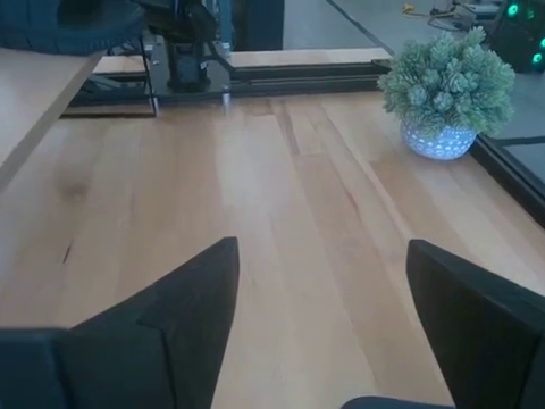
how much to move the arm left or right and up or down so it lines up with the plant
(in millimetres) 161 right and 34 up
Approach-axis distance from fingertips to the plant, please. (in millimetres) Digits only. 328
